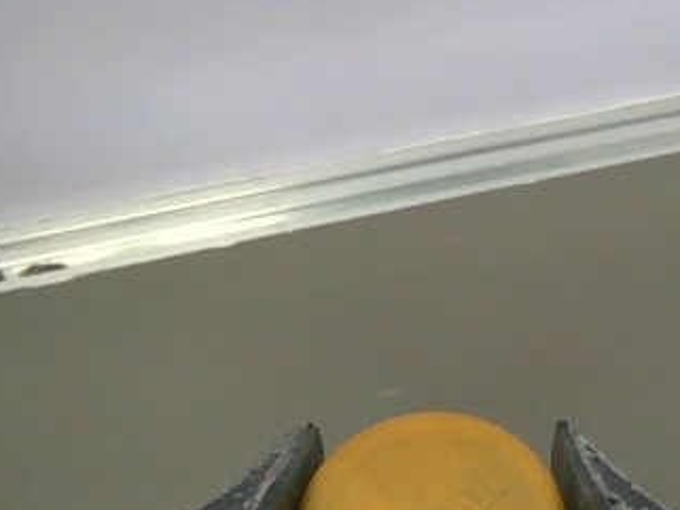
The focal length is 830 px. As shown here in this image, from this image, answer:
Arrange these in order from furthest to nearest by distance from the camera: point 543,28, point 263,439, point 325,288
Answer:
point 543,28, point 325,288, point 263,439

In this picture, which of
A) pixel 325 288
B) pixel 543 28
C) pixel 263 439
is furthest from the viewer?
pixel 543 28

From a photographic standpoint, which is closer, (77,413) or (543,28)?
(77,413)

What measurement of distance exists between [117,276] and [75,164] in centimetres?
8.5

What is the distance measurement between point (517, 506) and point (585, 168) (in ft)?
1.04

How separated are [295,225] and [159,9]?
0.357ft

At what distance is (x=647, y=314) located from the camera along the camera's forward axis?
1.150 ft

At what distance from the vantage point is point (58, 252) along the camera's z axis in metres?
0.41

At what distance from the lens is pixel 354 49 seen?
1.372 feet

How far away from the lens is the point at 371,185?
0.43 m

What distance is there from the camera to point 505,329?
35.2 centimetres

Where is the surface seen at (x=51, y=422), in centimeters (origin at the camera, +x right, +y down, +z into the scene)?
(-11.4, 6.8, 34.4)

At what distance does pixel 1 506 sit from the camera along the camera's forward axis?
325mm

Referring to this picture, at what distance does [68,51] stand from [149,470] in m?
0.19

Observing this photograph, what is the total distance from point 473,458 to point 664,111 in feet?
1.24

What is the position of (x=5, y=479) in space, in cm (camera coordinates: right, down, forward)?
(-12.8, 8.7, 33.2)

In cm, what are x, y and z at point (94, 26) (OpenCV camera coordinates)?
(-10.3, -9.7, 38.4)

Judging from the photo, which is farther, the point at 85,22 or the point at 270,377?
the point at 85,22

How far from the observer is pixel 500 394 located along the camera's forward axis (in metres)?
0.33

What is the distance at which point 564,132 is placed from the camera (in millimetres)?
441

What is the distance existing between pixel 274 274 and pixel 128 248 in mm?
78

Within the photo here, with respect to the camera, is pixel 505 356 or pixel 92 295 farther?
pixel 92 295

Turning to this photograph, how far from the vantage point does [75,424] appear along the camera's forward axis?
1.126 ft
